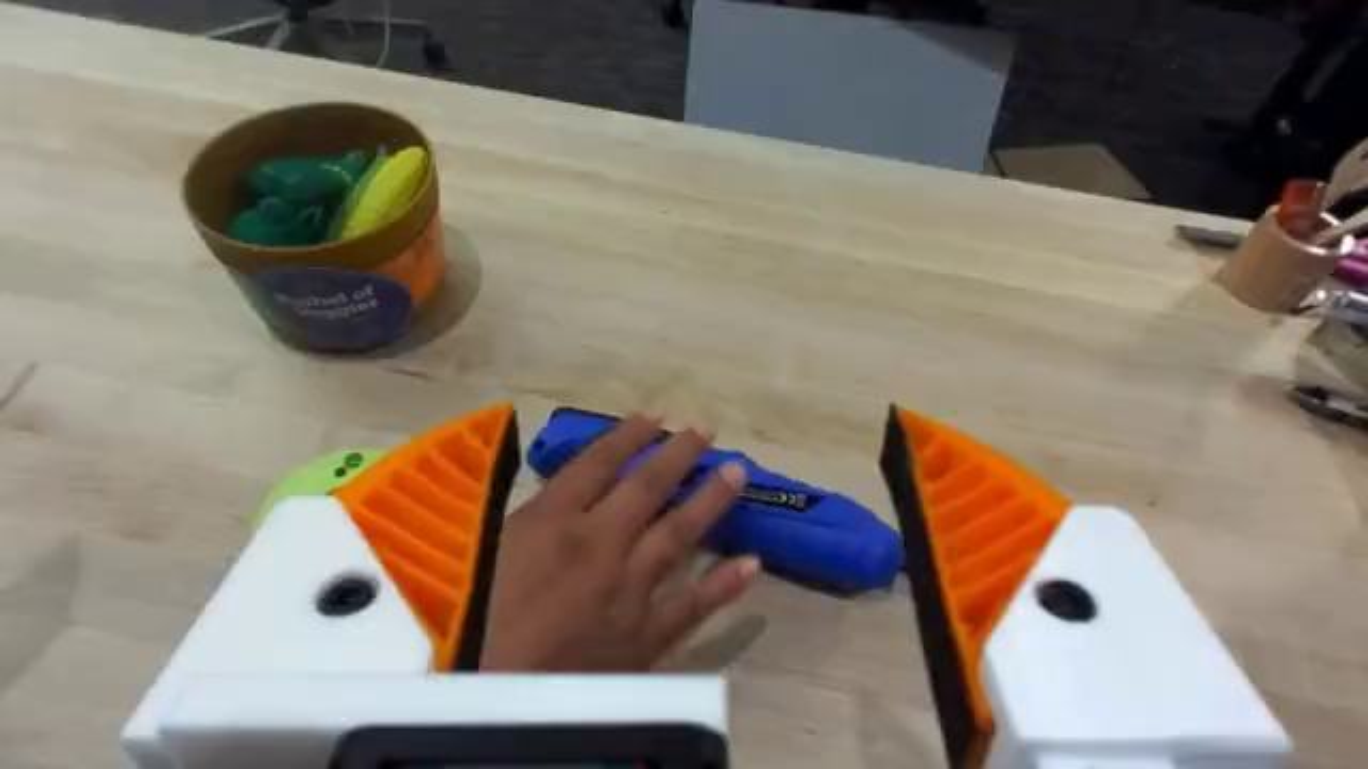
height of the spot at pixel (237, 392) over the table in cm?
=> 0.0 centimetres
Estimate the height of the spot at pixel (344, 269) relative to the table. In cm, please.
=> 8.9 centimetres
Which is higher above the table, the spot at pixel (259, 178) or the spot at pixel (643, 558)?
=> the spot at pixel (643, 558)
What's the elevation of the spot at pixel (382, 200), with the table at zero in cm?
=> 9.5 centimetres
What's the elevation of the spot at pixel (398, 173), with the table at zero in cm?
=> 9.8 centimetres
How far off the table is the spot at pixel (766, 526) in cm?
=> 4.8 centimetres
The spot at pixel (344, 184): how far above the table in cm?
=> 8.2 centimetres
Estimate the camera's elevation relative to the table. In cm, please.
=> 48.3 centimetres
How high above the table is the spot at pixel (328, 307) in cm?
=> 5.9 centimetres
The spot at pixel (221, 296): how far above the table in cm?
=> 0.0 centimetres
